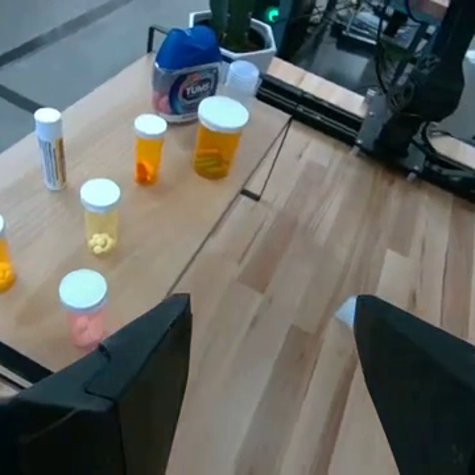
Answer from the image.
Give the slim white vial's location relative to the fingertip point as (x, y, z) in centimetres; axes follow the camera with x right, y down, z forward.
(-16.0, -9.2, 22.2)

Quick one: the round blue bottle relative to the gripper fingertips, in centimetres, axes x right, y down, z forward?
(-6.6, -18.2, 30.1)

